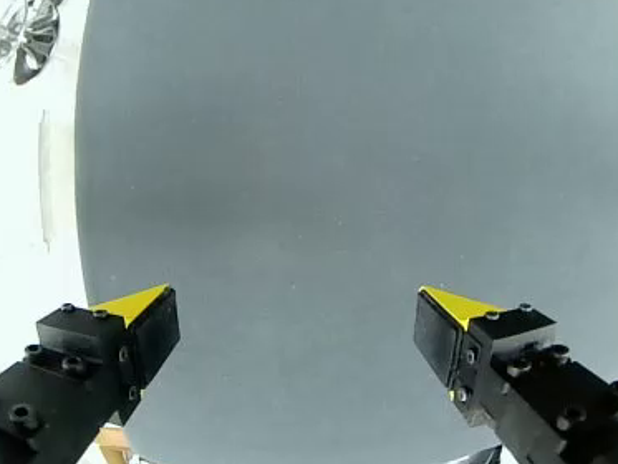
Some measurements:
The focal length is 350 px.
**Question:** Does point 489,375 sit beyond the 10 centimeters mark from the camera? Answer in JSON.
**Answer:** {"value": false}

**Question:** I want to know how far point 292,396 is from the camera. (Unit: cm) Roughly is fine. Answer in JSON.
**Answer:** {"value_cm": 36}

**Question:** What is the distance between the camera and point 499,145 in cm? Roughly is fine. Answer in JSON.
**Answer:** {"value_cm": 31}

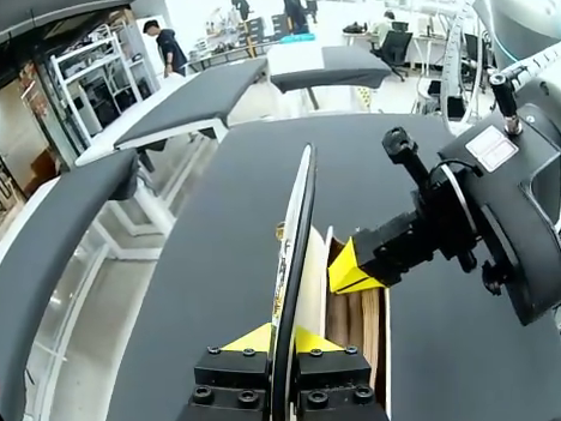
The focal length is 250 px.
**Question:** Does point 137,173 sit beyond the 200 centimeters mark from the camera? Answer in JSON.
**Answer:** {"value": false}

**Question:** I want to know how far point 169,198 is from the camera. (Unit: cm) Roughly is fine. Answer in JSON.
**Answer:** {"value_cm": 186}

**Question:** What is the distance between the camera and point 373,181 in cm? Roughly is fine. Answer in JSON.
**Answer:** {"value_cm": 49}

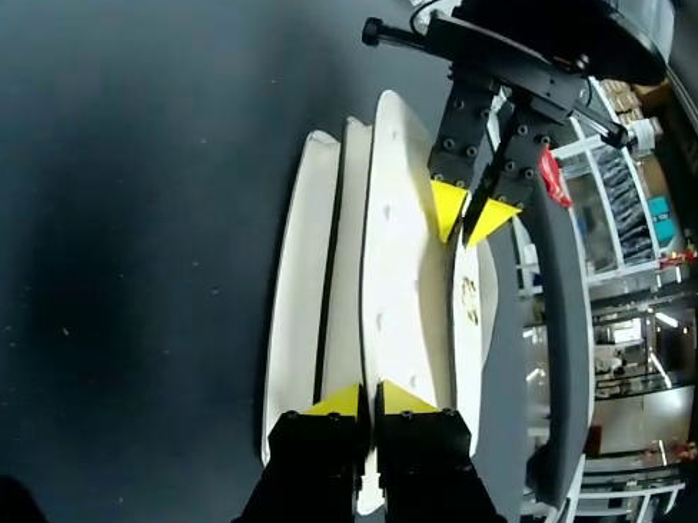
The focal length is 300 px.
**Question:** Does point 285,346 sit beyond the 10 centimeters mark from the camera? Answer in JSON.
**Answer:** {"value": true}

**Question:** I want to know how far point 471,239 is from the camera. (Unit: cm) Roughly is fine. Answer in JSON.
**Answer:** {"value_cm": 17}

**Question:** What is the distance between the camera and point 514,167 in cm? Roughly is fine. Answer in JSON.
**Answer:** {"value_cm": 14}

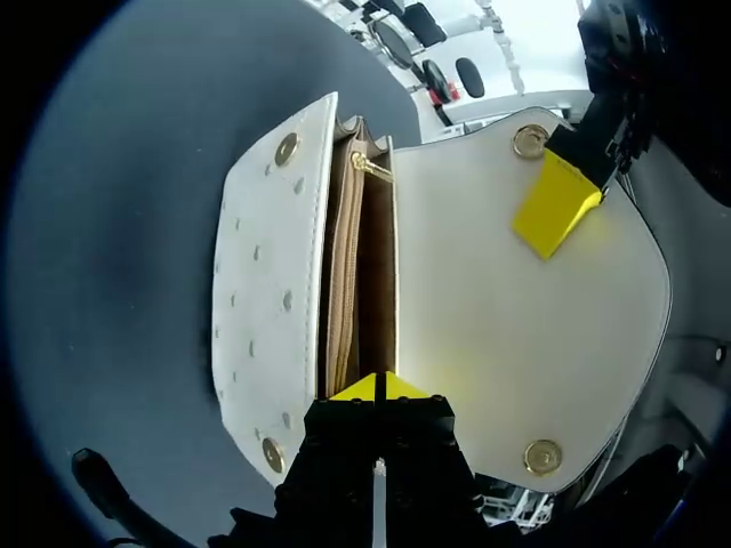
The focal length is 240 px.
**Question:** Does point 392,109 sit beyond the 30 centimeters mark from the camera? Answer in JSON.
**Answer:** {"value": true}

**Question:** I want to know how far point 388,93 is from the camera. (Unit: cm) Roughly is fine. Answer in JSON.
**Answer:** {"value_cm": 37}

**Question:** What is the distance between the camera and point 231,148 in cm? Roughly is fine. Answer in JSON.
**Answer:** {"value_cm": 16}

